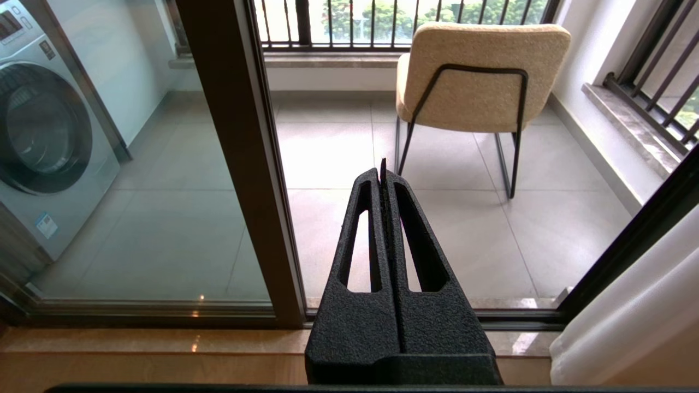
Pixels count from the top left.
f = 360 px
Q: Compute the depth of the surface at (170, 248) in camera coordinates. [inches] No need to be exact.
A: 34in.
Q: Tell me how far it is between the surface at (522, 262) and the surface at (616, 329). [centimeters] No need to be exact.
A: 67cm.
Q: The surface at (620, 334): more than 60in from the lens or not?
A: Nope.
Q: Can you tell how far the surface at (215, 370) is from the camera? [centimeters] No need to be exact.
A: 103cm.
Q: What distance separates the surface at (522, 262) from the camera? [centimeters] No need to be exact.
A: 138cm.
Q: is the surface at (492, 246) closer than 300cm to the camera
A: Yep.
